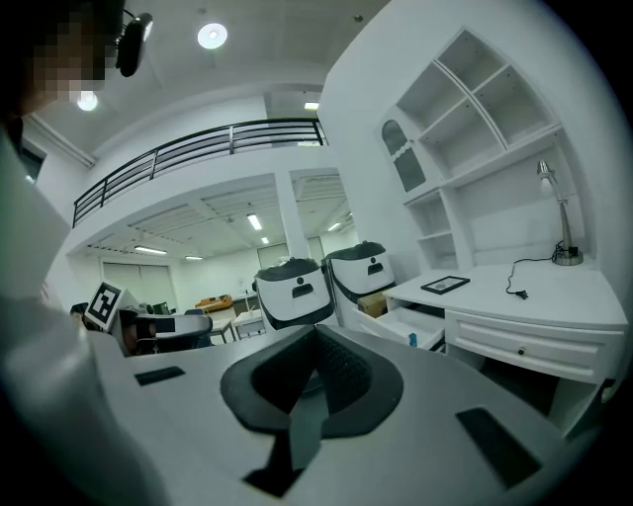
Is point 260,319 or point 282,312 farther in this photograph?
point 260,319

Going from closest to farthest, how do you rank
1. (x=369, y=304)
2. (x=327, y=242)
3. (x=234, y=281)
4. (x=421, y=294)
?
(x=421, y=294) < (x=369, y=304) < (x=327, y=242) < (x=234, y=281)

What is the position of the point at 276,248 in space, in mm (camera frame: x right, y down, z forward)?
(-1555, -167, 5669)

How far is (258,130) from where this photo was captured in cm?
214.1

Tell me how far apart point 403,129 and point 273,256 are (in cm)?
548.5

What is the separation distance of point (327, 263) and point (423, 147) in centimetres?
122.2

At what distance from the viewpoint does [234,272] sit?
5525mm

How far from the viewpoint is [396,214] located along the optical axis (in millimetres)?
1302

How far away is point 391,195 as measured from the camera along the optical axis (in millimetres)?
1293

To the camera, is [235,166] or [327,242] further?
[327,242]

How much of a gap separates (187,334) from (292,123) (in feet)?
11.094

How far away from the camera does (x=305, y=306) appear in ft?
3.447

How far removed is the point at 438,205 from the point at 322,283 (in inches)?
41.30

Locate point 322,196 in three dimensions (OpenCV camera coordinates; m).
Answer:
(0.156, -1.404, 3.557)

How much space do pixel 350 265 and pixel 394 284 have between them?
475 mm

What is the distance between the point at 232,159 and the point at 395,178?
2136mm

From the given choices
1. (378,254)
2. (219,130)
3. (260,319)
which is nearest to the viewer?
(378,254)

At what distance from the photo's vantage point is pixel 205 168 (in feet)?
5.583

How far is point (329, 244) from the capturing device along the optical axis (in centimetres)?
500.3

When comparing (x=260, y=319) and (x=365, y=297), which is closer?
(x=365, y=297)

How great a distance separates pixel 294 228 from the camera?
75.84 inches

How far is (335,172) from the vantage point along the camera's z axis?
225.6 cm

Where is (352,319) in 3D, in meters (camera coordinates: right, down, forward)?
(0.306, 0.569, 1.191)
